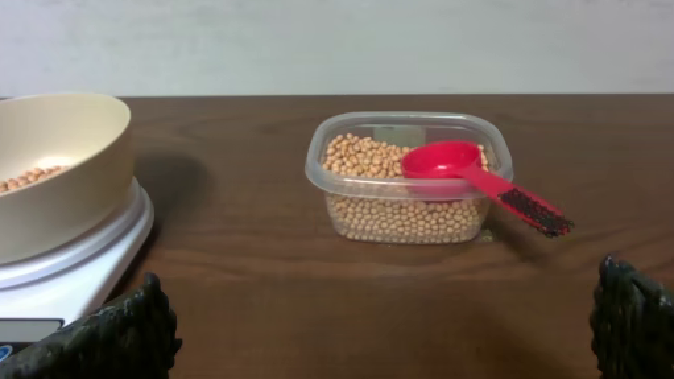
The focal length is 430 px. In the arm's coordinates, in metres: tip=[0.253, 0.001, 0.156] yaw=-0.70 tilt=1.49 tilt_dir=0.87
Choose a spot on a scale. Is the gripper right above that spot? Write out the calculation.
Scale: at (20, 299)
Spot straight below the gripper: below the image
Offset right in the image: about -0.233 m
Offset up in the image: about 0.131 m
Image right, in the arm's axes = (cos(yaw), sin(yaw)) = (cos(-0.70), sin(-0.70)) = (0.765, -0.644)
Image up, in the arm's axes = (-sin(yaw), cos(yaw)) = (0.644, 0.765)
Move = offset right * image right + offset up * image up = -0.233 * (0.765, -0.644) + 0.131 * (0.644, 0.765) = (-0.094, 0.250) m
Goal = tip + move = (0.253, 0.001) + (-0.094, 0.250) = (0.159, 0.251) m
Length of the move = sqrt((-0.094)^2 + 0.250^2) = 0.267 m
Lined up (within 0.02 m)? 0.267 >= 0.02, so no
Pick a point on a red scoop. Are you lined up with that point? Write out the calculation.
Red scoop: at (445, 160)
Spot straight below the gripper: below the image
Offset right in the image: about 0.057 m
Offset up in the image: about 0.243 m
Image right, in the arm's axes = (cos(yaw), sin(yaw)) = (cos(-0.70), sin(-0.70)) = (0.765, -0.644)
Image up, in the arm's axes = (-sin(yaw), cos(yaw)) = (0.644, 0.765)
Move = offset right * image right + offset up * image up = 0.057 * (0.765, -0.644) + 0.243 * (0.644, 0.765) = (0.200, 0.149) m
Goal = tip + move = (0.253, 0.001) + (0.200, 0.149) = (0.453, 0.150) m
Length of the move = sqrt(0.200^2 + 0.149^2) = 0.249 m
Lined up (within 0.02 m)? 0.249 >= 0.02, so no
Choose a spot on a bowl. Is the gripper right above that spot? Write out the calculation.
Bowl: at (20, 135)
Spot straight below the gripper: below the image
Offset right in the image: about -0.303 m
Offset up in the image: about 0.257 m
Image right, in the arm's axes = (cos(yaw), sin(yaw)) = (cos(-0.70), sin(-0.70)) = (0.765, -0.644)
Image up, in the arm's axes = (-sin(yaw), cos(yaw)) = (0.644, 0.765)
Move = offset right * image right + offset up * image up = -0.303 * (0.765, -0.644) + 0.257 * (0.644, 0.765) = (-0.066, 0.392) m
Goal = tip + move = (0.253, 0.001) + (-0.066, 0.392) = (0.187, 0.393) m
Length of the move = sqrt((-0.066)^2 + 0.392^2) = 0.398 m
Lined up (within 0.02 m)? 0.398 >= 0.02, so no
